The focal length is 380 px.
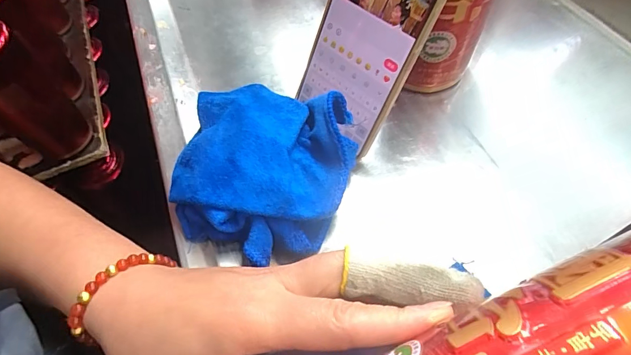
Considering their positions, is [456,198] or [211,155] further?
[456,198]

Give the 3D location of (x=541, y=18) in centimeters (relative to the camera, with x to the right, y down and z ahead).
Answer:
(21.1, -14.8, 35.8)

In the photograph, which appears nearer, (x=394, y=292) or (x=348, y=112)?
(x=394, y=292)

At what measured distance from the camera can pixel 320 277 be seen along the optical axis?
0.567 ft

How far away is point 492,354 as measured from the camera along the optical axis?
11.9 centimetres

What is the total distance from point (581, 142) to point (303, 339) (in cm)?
26.1

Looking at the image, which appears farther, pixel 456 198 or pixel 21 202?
pixel 456 198

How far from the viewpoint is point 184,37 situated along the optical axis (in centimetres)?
39.5

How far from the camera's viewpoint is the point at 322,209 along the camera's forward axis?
24.9 centimetres

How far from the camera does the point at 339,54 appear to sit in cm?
27.4

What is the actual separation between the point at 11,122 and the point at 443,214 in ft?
1.647

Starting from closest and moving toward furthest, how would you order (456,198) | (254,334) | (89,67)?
1. (254,334)
2. (456,198)
3. (89,67)

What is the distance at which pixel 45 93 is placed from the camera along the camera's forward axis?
1.485ft

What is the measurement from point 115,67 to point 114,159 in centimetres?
28.9

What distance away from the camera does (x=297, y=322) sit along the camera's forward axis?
6.09 inches

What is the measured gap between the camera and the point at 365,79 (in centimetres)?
26.5

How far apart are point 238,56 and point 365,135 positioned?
169mm

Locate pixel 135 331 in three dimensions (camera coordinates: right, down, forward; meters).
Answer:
(-0.079, 0.068, 0.169)

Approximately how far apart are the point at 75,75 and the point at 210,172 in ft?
1.582

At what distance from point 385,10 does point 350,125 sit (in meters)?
0.079

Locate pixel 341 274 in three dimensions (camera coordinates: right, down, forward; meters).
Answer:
(0.012, 0.043, 0.171)

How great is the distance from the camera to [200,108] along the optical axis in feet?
0.980

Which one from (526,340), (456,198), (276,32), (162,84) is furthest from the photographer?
(276,32)
